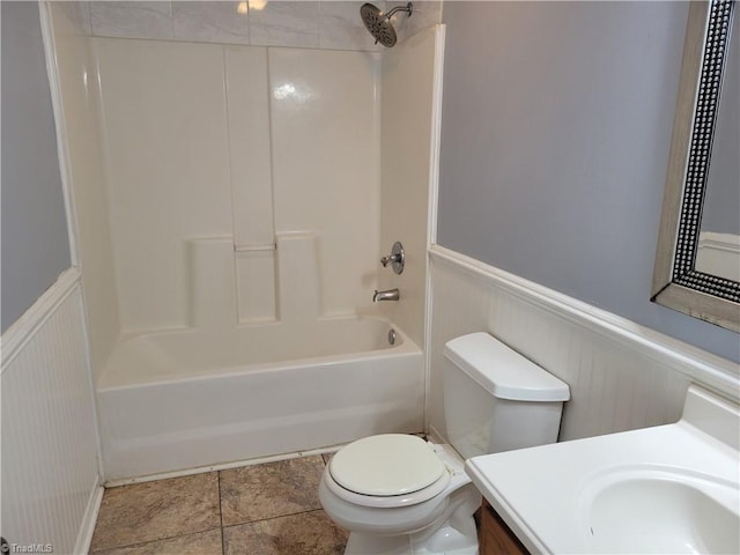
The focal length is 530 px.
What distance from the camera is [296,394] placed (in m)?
2.31

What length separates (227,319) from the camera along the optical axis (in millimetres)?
2840

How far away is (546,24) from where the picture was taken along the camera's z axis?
152 cm

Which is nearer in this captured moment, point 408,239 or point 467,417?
point 467,417

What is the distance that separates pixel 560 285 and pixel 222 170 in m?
1.84

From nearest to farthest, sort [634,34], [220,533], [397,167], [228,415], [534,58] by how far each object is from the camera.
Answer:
[634,34]
[534,58]
[220,533]
[228,415]
[397,167]

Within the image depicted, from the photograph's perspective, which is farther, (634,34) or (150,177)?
(150,177)

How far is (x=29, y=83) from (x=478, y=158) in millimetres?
1424

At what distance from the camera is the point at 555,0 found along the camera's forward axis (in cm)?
147

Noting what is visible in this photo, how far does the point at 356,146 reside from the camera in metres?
2.86

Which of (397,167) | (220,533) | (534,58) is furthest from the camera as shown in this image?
(397,167)

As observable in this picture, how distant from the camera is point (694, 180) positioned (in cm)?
106

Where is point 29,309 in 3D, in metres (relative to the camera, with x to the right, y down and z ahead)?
(-0.87, 0.08, 1.37)

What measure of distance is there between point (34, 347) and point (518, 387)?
1286 millimetres

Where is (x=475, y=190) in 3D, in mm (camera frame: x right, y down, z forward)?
(386, -319, 1941)

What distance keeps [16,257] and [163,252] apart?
1.43m

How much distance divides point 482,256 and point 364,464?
0.83 m

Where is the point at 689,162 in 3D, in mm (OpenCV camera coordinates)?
(642, -231, 1068)

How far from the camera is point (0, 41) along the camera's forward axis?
1.28 meters

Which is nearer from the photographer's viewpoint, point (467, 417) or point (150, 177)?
point (467, 417)

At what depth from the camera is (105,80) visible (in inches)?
96.8

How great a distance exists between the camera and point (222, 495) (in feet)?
6.86

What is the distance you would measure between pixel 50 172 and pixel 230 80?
1.17m
